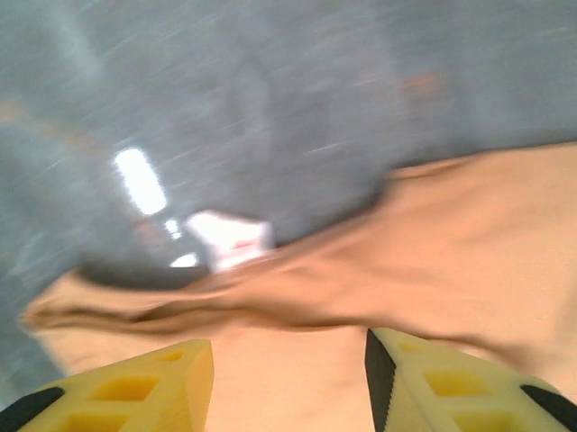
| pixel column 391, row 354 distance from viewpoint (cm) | 7.3 |
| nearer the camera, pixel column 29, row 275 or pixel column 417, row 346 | pixel column 417, row 346 |
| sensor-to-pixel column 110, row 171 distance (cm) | 17.3 |
